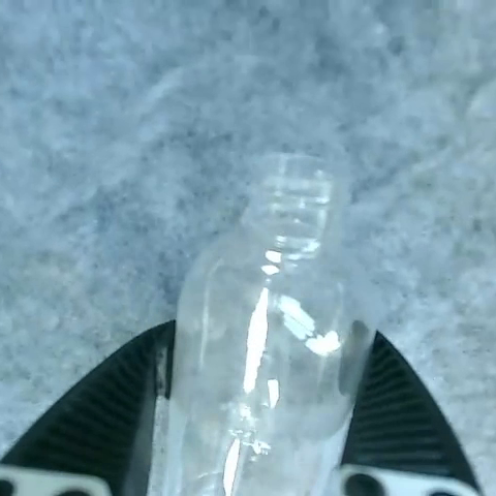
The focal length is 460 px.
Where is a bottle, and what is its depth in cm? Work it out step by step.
Position in the image: (274, 340)
Edge pixels: (176, 320), (373, 336)
Size in pixels = sqrt((373 - 176)^2 + (336 - 320)^2) = 198 px
Physical size ≈ 4.9 cm
Depth = focal length * physical size / size in pixels = 460 * 4.9 / 198 = 11.4 cm
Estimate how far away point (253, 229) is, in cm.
10.8
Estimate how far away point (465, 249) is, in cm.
11.4
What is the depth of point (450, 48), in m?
0.10
